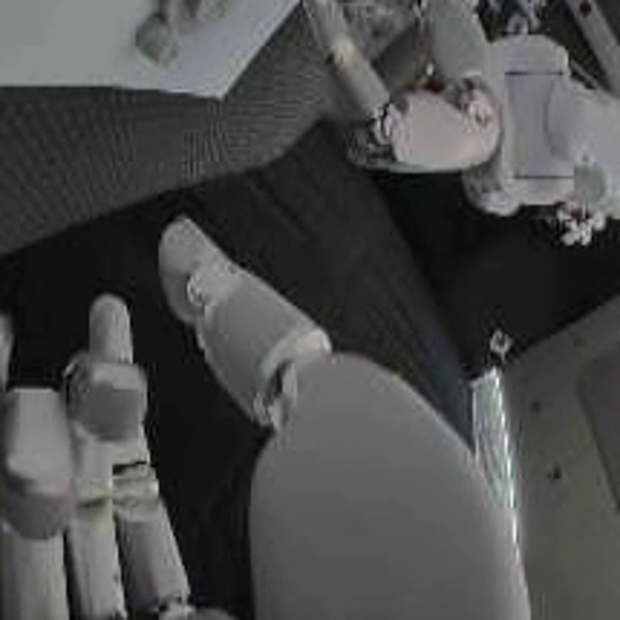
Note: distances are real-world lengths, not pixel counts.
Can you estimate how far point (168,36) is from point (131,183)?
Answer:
My estimate is 193 millimetres.
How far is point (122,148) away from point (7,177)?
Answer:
Approximately 118 millimetres.
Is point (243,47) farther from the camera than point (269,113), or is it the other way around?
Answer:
My answer is point (269,113).
